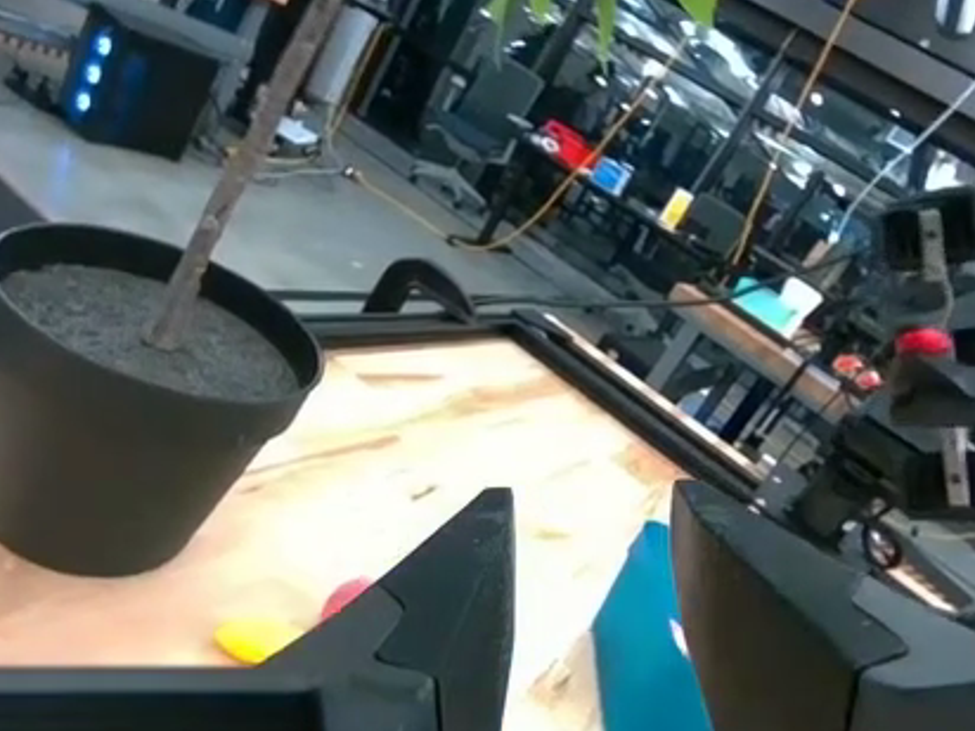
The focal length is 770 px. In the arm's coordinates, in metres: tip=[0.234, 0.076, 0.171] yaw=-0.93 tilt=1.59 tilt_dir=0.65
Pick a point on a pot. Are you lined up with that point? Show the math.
Pot: pixel (133, 400)
Where the gripper would land if lowered vertically: below the picture
Offset right in the picture ≈ -0.098 m
Offset up in the picture ≈ 0.125 m
Picture right, in the arm's axes = (cos(yaw), sin(yaw)) = (cos(-0.93), sin(-0.93)) = (0.598, -0.802)
Picture up, in the arm's axes = (-sin(yaw), cos(yaw)) = (0.802, 0.598)
Move = offset right × picture right + offset up × picture up = -0.098 × (0.598, -0.802) + 0.125 × (0.802, 0.598) = (0.042, 0.153) m
New position = tip + move = (0.234, 0.076) + (0.042, 0.153) = (0.276, 0.229) m
Distance to move = √(0.042² + 0.153²) = 0.159 m
Lined up (within 0.02 m)? 0.159 ≥ 0.02, so no
